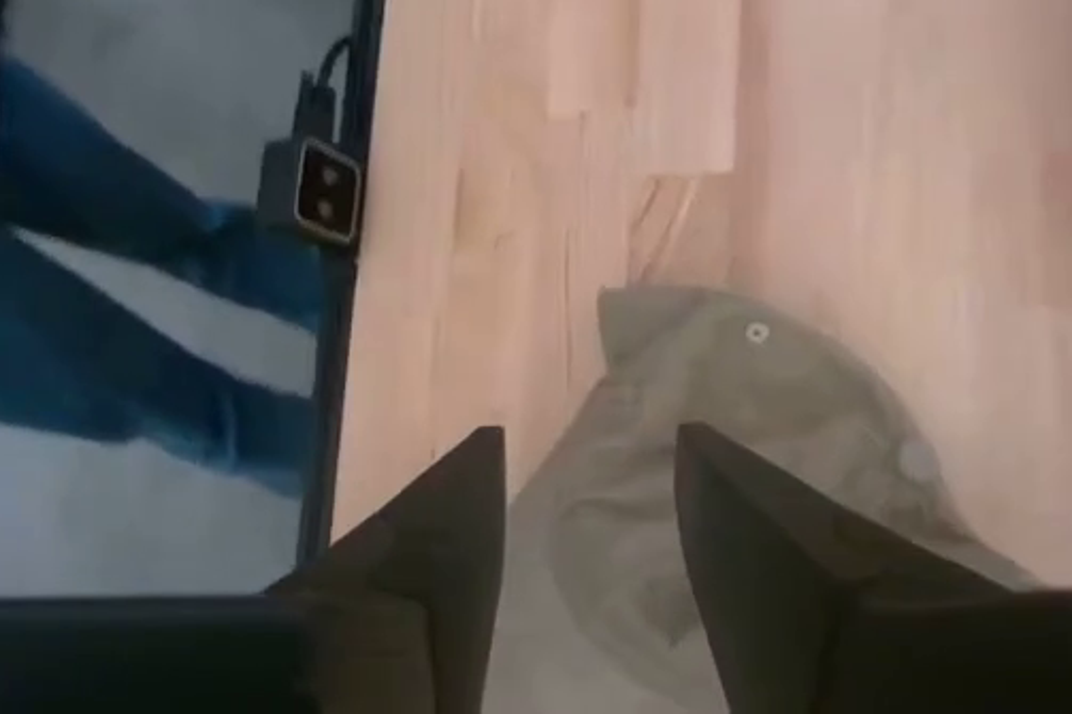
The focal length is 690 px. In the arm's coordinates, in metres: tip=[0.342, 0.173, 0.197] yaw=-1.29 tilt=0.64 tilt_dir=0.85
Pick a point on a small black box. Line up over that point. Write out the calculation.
Small black box: pixel (329, 186)
Where the gripper would land: (733, 455)
Offset right in the picture: about -0.189 m
Offset up in the picture: about 0.135 m
Picture right, in the arm's axes = (cos(yaw), sin(yaw)) = (cos(-1.29), sin(-1.29)) = (0.277, -0.961)
Picture up, in the arm's axes = (-sin(yaw), cos(yaw)) = (0.961, 0.277)
Move = offset right * picture right + offset up * picture up = -0.189 * (0.277, -0.961) + 0.135 * (0.961, 0.277) = (0.077, 0.219) m
Target = tip + move = (0.342, 0.173) + (0.077, 0.219) = (0.419, 0.392) m
Distance to move = sqrt(0.077^2 + 0.219^2) = 0.232 m
Lined up already (within 0.02 m)? 0.232 >= 0.02, so no
